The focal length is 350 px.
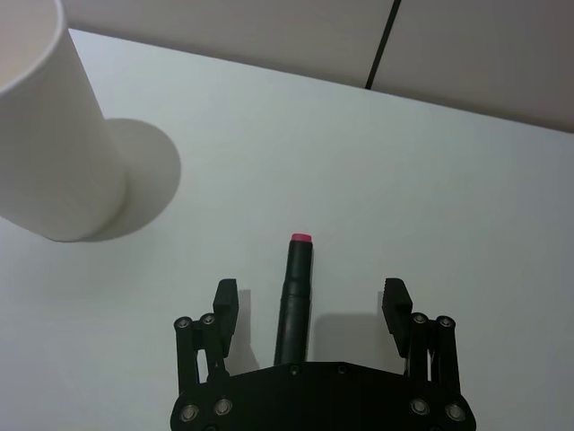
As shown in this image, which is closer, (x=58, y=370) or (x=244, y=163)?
(x=58, y=370)

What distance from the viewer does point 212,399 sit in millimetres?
109

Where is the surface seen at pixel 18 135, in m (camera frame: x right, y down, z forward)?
(-0.095, -0.028, 0.123)

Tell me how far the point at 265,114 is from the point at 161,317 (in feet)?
0.512

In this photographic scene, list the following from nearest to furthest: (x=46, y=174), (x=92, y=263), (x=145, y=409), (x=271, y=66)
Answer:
(x=46, y=174)
(x=145, y=409)
(x=92, y=263)
(x=271, y=66)

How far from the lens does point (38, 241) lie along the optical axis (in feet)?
0.665

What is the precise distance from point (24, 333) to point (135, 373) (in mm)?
63

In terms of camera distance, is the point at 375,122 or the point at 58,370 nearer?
the point at 58,370

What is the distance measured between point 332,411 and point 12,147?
0.464 feet

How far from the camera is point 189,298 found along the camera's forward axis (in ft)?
0.641

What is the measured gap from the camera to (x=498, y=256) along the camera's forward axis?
22.2 cm

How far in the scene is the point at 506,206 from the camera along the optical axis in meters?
0.239

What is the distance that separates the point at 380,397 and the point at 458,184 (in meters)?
0.181

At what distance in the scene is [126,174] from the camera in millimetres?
225

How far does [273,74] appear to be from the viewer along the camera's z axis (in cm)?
28.0

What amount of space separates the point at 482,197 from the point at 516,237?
0.108 feet

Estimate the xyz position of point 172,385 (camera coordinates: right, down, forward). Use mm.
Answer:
(-58, 85, 175)

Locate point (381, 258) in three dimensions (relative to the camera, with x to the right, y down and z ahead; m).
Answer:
(0.057, 0.026, 0.215)

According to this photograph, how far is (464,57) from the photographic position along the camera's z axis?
24.4 cm

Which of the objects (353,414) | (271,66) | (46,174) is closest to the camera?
(353,414)

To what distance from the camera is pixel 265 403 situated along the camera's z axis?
0.107m

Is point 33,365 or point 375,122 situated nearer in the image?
point 33,365

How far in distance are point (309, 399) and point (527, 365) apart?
0.154 meters
